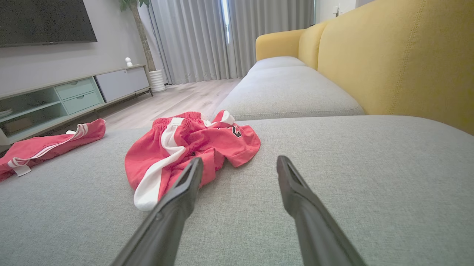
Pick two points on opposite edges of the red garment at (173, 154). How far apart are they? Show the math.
Actual size ≈ 18.7 cm
Edge pixels: (127, 176), (238, 125)
Size in the image = √((238 − 127)² + (176 − 125)²) = 122 px
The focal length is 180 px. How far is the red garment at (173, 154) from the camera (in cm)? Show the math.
Depth = focal length × actual size ÷ size in the image = 180 × 18.7 ÷ 122 = 27.6 cm
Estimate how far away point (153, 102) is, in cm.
263.1
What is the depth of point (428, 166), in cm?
24.7
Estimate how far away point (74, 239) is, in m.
0.219
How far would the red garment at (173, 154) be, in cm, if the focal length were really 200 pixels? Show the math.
Depth = focal length × actual size ÷ size in the image = 200 × 18.7 ÷ 122 = 30.7 cm
